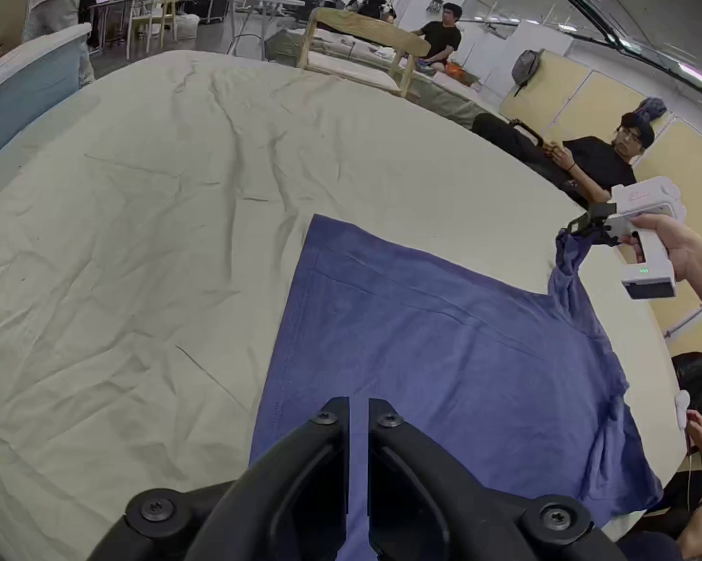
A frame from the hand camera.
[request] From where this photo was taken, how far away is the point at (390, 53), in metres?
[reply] ~1.492 m
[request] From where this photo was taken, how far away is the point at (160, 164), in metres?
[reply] ~0.282 m
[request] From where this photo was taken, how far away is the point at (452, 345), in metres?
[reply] ~0.270 m
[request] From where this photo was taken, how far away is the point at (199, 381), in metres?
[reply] ~0.179 m
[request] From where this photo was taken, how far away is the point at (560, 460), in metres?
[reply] ~0.212 m
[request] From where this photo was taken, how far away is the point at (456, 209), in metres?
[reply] ~0.431 m
